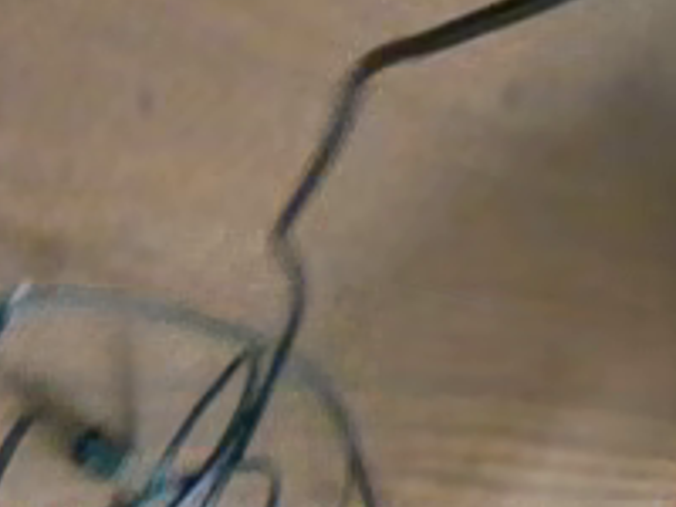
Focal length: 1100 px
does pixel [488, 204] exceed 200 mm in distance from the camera yes
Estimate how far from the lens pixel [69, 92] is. 400 mm
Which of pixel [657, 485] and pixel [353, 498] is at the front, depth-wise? pixel [353, 498]
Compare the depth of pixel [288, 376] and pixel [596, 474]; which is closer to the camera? pixel [288, 376]
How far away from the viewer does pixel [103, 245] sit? 399 mm
